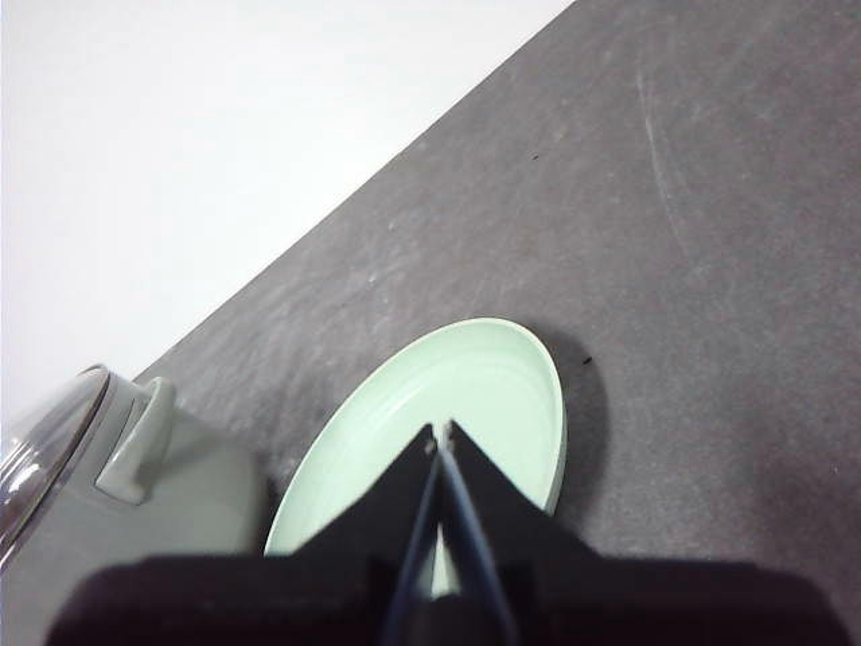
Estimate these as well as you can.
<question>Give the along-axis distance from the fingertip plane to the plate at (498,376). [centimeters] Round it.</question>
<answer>~18 cm</answer>
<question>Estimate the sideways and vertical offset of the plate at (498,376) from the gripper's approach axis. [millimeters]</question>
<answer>right 31 mm, down 74 mm</answer>
